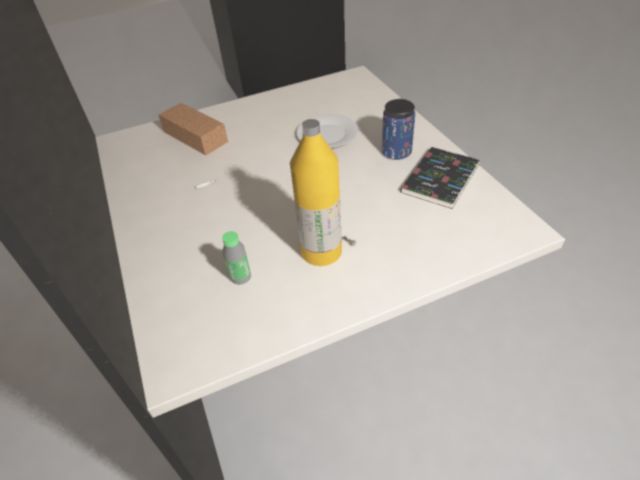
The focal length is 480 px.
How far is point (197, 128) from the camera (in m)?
1.29
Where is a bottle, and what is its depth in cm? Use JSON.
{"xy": [317, 197], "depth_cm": 86.5}
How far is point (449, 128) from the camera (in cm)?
294.2
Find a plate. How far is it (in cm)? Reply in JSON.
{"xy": [334, 129], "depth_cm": 134.6}
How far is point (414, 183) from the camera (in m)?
1.14
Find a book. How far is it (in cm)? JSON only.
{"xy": [440, 177], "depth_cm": 115.2}
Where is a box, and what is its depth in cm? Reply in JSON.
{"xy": [193, 128], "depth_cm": 129.1}
